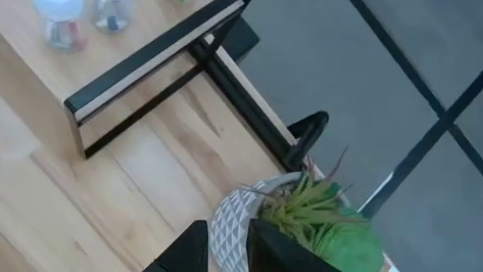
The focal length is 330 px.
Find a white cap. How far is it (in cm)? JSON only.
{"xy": [62, 6], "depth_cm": 21.8}
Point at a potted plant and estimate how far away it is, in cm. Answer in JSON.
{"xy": [298, 201], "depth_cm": 29.2}
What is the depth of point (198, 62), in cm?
45.3
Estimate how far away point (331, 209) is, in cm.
29.8
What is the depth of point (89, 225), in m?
0.394
